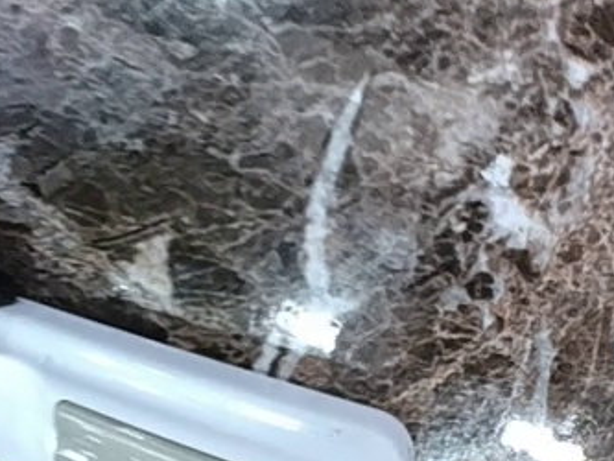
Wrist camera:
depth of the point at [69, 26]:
14 centimetres.
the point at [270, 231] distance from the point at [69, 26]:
7 centimetres.
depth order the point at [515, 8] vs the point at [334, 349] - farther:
The point at [334, 349].
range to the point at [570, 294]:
12 centimetres.
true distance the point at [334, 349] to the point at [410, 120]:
5 centimetres.
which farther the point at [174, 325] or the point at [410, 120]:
The point at [174, 325].
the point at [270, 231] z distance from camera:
13 centimetres.
